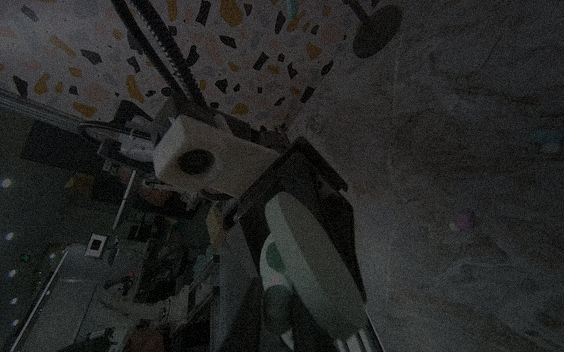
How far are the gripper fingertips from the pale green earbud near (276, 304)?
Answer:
1.1 centimeters
